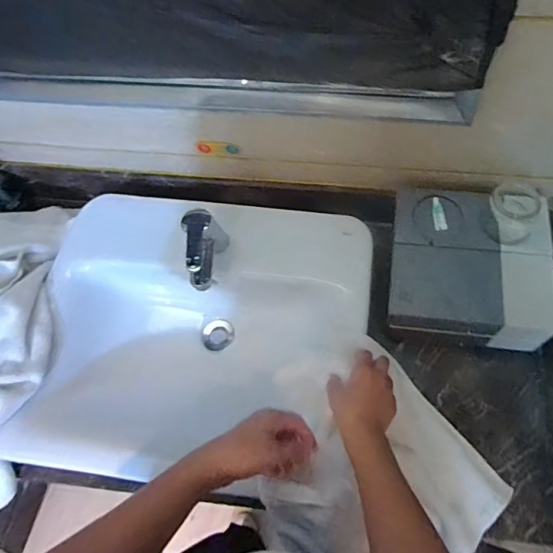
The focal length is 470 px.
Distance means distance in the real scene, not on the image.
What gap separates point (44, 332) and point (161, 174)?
1.075 feet

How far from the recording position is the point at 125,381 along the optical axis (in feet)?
2.764

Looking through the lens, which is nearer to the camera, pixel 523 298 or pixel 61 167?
pixel 523 298

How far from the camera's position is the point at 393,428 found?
2.308 feet

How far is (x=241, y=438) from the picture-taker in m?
0.555

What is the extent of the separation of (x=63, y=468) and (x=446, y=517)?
0.561 m

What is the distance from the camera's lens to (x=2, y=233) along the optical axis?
87.1cm

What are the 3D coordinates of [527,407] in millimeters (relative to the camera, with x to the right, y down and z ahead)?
(414, 214, 743)

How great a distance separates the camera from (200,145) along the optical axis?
783mm

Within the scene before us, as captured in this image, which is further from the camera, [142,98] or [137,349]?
[137,349]

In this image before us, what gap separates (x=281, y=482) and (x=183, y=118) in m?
0.540

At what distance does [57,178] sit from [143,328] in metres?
0.352

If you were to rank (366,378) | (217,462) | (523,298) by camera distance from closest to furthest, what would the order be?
1. (217,462)
2. (366,378)
3. (523,298)

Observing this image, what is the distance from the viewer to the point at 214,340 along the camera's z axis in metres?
0.897

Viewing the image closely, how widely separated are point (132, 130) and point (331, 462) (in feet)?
2.044

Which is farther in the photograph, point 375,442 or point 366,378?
point 366,378

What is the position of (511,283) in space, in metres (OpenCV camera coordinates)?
(0.378, 0.012, 0.705)

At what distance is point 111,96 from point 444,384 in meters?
0.724

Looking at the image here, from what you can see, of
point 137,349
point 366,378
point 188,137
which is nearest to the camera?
point 366,378

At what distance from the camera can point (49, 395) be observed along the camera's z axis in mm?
790

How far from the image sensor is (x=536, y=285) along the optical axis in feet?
2.238

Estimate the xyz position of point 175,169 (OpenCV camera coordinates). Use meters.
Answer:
(-0.183, -0.203, 0.884)

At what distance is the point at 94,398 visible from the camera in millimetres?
815
